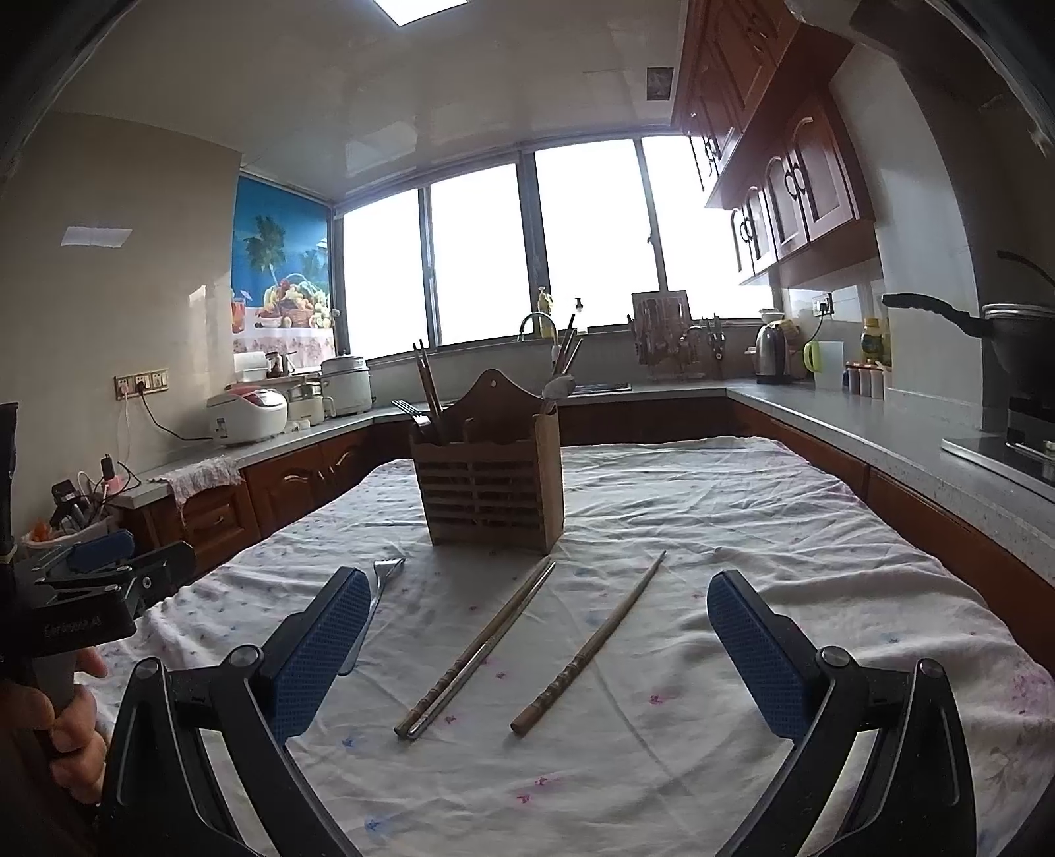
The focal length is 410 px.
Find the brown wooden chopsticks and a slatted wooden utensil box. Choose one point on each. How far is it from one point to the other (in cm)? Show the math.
Brown wooden chopsticks: pixel (587, 650), depth ≈ 22.9 cm
Slatted wooden utensil box: pixel (491, 478), depth ≈ 38.3 cm
Gap across the image ≈ 12.2 cm
Depth gap = 38.3 - 22.9 = 15.4 cm
Total distance = √(gap across the image² + depth gap²) = √(12.2² + 15.4²) = 19.6 cm
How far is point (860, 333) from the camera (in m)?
1.09
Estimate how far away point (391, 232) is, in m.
2.01
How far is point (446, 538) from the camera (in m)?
0.42
